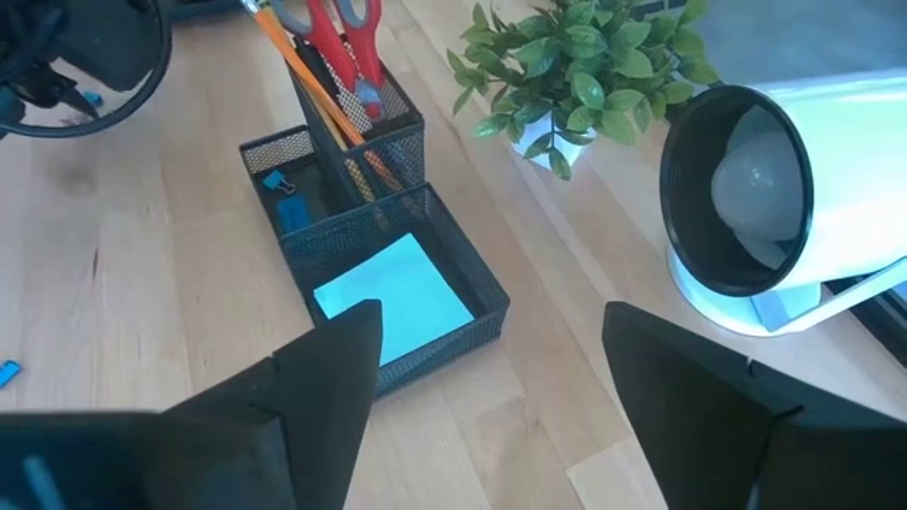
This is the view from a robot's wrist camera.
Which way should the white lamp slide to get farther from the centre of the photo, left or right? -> right
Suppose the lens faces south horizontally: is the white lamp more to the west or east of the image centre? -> west
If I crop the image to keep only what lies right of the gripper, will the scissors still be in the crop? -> no
